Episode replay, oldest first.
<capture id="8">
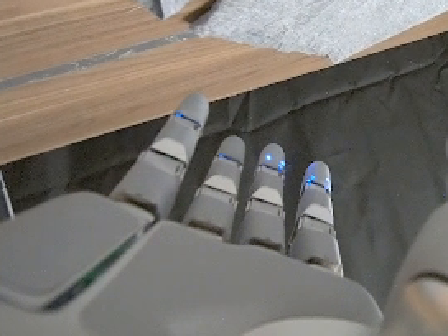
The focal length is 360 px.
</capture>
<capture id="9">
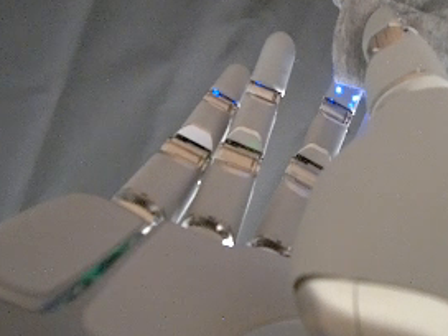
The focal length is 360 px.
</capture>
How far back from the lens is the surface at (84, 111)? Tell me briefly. I'd estimate 45.3 centimetres.
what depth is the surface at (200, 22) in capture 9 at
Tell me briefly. 40.4 centimetres or so.
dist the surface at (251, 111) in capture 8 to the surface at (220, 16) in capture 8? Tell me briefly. roughly 30.6 centimetres
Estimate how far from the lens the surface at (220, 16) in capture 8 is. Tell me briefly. It's roughly 30.6 centimetres from the lens.
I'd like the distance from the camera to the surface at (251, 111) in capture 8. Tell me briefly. Roughly 60.7 centimetres from the viewpoint.
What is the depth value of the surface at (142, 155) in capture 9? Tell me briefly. Looks like 47.5 centimetres.
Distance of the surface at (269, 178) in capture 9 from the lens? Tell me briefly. The surface at (269, 178) in capture 9 sits about 47.9 centimetres away.
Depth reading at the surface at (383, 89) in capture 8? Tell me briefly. Depth: 59.5 centimetres.
